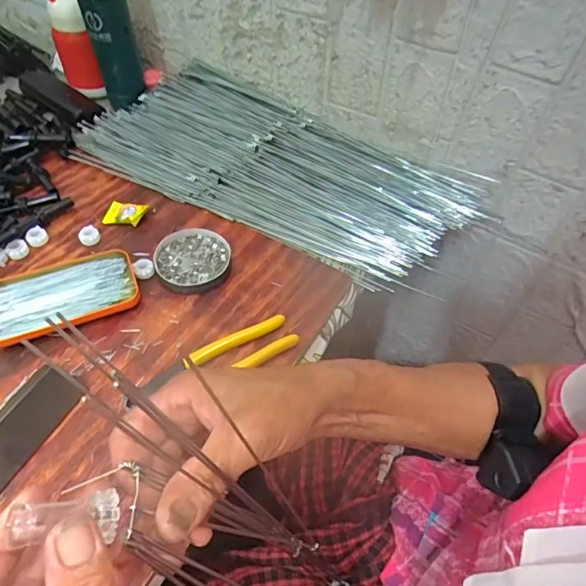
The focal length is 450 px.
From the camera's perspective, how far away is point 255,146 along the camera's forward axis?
60.6 cm

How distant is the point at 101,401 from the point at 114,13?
49.6 centimetres

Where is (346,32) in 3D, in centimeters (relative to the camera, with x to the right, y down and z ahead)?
(6.3, -30.6, 52.9)

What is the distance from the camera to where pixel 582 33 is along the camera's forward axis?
0.408 metres

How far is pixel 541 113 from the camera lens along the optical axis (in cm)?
47.9

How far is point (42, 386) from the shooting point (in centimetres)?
40.7

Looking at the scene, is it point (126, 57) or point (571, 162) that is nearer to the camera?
point (571, 162)

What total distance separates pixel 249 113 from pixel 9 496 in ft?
1.695

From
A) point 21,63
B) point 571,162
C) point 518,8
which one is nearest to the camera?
point 518,8

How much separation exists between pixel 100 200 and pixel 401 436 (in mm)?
454

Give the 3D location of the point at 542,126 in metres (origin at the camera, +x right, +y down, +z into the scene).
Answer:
(0.270, -0.179, 0.487)

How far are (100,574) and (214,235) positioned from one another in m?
0.380

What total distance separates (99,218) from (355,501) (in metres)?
0.437

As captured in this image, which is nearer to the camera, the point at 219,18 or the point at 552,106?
the point at 552,106

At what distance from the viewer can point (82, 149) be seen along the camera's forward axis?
2.023ft

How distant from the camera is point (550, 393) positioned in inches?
12.63

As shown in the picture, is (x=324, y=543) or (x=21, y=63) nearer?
(x=324, y=543)

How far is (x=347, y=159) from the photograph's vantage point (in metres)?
0.597

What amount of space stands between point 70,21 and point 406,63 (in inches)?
17.71

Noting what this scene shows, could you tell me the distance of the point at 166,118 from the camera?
624mm

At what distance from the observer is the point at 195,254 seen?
0.505m

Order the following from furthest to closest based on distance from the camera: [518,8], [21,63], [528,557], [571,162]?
[21,63]
[571,162]
[518,8]
[528,557]

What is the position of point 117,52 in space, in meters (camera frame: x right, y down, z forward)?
(-0.237, -0.325, 0.609)
